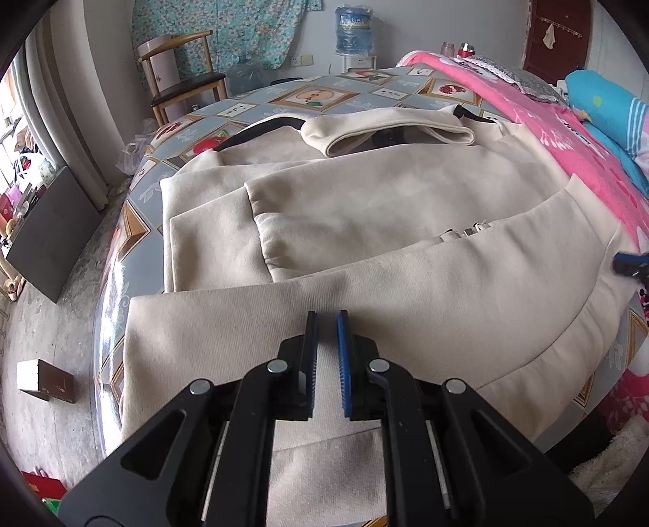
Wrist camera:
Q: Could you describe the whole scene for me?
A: A beige garment is laid out on a surface with a patterned grey-blue covering, with the black gripper jaws reaching in from the bottom. Pink and blue fabrics lie on the right, and a wooden chair, a large blue water bottle and a floral turquoise curtain are in the background. A dark grey box and a small brown box are on the left side of the room.
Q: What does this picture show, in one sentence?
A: It shows a black two-fingered gripper over a beige garment spread on a patterned surface in a lived-in room.
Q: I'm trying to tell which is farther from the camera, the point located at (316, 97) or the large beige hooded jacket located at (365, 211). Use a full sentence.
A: Of the point located at (316, 97) and the large beige hooded jacket located at (365, 211), the more distant from the viewpoint is the point located at (316, 97).
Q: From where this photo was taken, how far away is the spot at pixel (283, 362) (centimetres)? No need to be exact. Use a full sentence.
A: From the lens, the spot at pixel (283, 362) is about 8 centimeters away.
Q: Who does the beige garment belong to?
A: I can't tell who owns it from the photo.
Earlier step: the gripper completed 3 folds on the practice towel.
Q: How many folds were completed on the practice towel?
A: 3 folds
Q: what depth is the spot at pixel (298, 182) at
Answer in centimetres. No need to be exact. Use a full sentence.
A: The camera sees the spot at pixel (298, 182) at a depth of 20 centimeters.
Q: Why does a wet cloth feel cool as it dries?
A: Evaporating water takes heat away from the cloth, which lowers its temperature.
